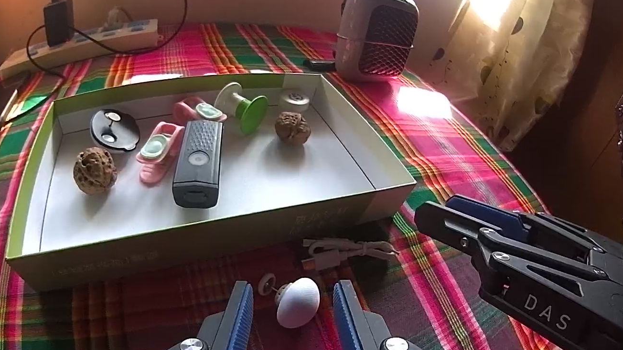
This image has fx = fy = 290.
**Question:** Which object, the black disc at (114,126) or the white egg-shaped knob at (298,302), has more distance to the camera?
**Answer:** Farther: the black disc

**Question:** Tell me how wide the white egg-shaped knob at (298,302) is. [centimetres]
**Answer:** The white egg-shaped knob at (298,302): about 2.1 centimetres.

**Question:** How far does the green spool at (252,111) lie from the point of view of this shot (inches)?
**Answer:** The green spool at (252,111) sits about 8.3 inches away.

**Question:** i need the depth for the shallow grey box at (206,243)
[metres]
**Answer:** It's about 0.140 metres away.

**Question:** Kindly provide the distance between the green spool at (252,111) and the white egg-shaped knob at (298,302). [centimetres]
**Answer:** Close to 14.6 centimetres.

